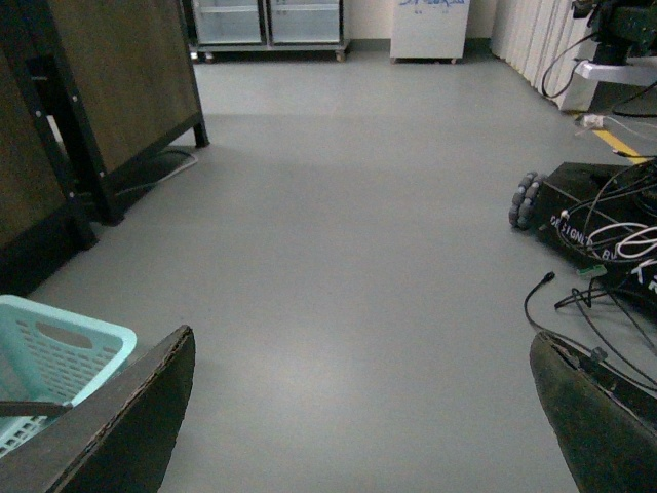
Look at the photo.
Query: Which is further into the scene, the basket at (51, 359) or the surface at (39, 450)?
Result: basket at (51, 359)
Query: Along the camera's depth axis, how much farther is the surface at (54, 174) than the surface at (183, 342) (inches)? Leave out the unit.
Result: 33.9
Query: Hey, which is nearer the camera, the surface at (569, 237) or the surface at (600, 30)?
Result: surface at (569, 237)
Query: ok so the surface at (632, 341) and the surface at (594, 390), which one is further away from the camera in this shot
Result: surface at (632, 341)
Query: I'm wondering how far the basket at (51, 359) is from the surface at (569, 237). Measure in inches. Leave out the unit.
Result: 39.3
Query: Distance, the surface at (600, 30) to the surface at (183, 342) (inches)? Leave out the unit.
Result: 58.7
